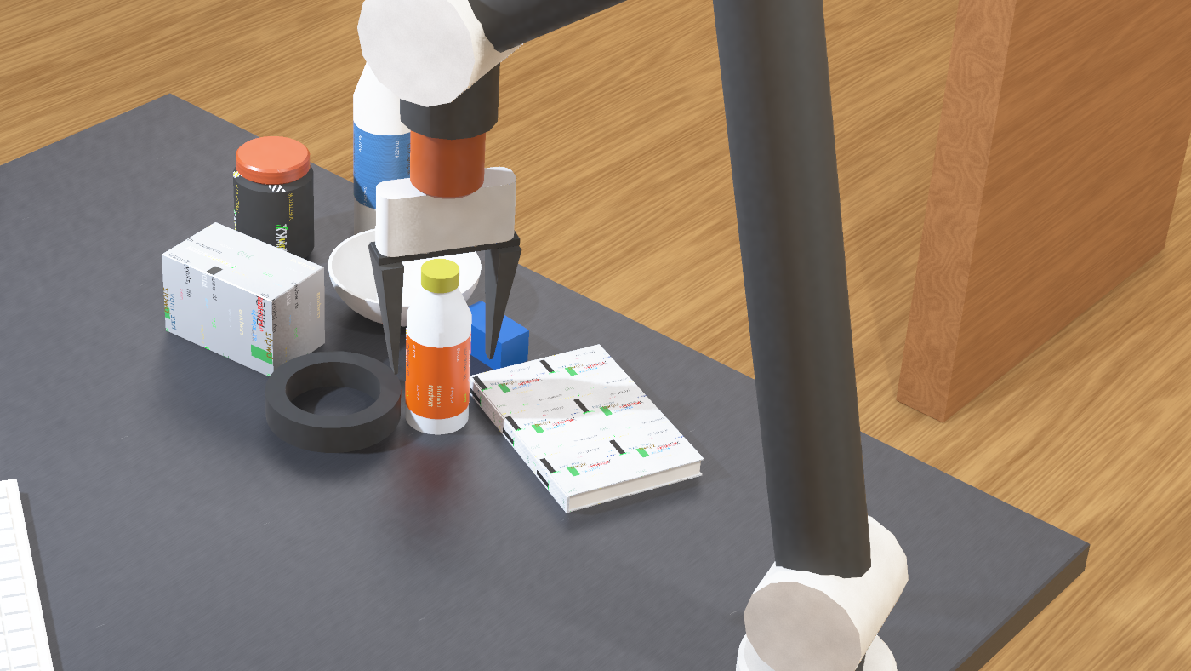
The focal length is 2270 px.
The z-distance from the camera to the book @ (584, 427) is 1.8 m.
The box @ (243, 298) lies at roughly 1.8 m from the camera.
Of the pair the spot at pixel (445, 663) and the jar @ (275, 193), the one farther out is the jar @ (275, 193).
